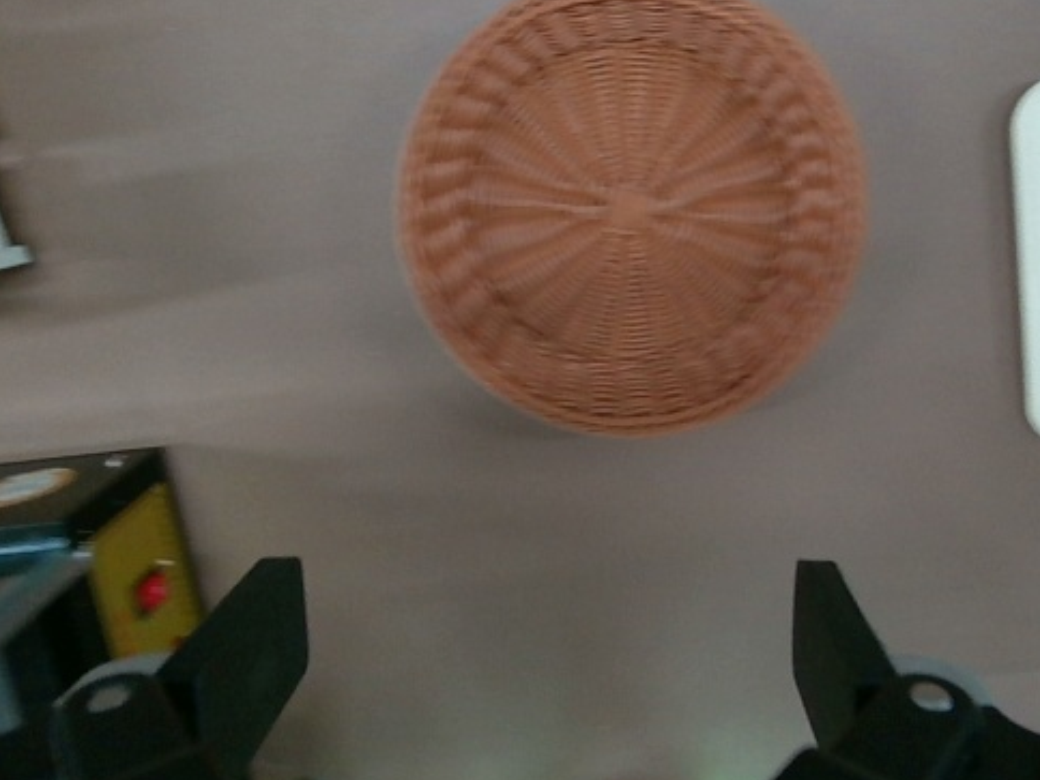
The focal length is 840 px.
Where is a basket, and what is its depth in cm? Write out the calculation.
Position in the image: (634, 203)
Edge pixels: (400, 201), (864, 201)
Size in the image = 864 − 400 = 464 px
Physical size ≈ 29.0 cm
Distance = focal length × physical size ÷ size in the image = 840 × 29.0 ÷ 464 = 52.5 cm
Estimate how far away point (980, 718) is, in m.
0.101
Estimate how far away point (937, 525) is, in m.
0.636
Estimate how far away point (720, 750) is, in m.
0.679
